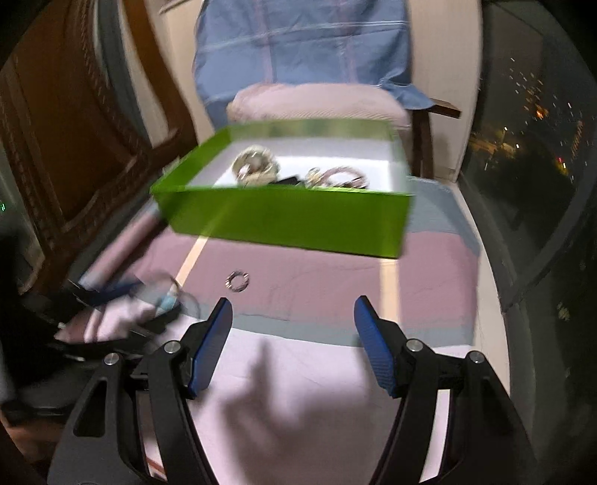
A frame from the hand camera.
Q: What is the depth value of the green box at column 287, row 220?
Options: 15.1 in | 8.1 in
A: 8.1 in
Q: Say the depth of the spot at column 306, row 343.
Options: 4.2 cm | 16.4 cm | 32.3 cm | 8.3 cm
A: 16.4 cm
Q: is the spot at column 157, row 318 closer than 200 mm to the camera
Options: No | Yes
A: Yes
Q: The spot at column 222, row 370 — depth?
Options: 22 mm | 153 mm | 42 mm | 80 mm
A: 153 mm
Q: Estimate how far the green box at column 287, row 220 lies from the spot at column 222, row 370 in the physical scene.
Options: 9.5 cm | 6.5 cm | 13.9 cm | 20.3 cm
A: 13.9 cm
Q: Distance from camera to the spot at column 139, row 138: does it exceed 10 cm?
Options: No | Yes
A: Yes
